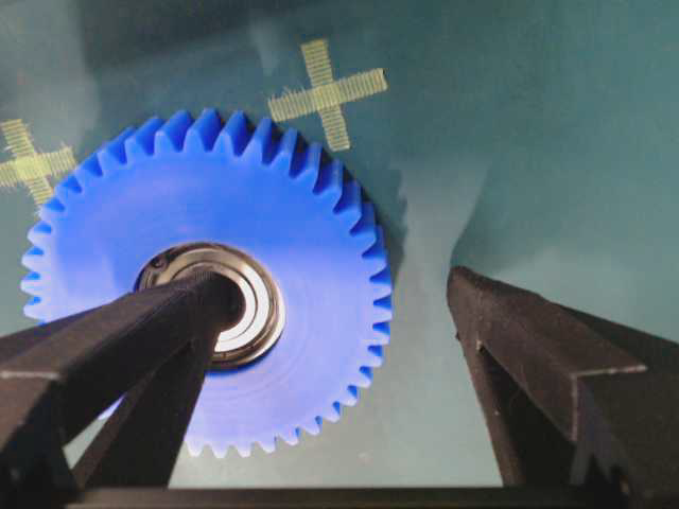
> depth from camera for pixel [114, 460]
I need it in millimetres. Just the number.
118
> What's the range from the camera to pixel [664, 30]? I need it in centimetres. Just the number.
15
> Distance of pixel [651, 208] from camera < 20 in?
yes
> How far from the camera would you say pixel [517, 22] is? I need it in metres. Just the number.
0.15
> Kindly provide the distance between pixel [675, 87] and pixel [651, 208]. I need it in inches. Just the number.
1
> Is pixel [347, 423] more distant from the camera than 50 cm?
no
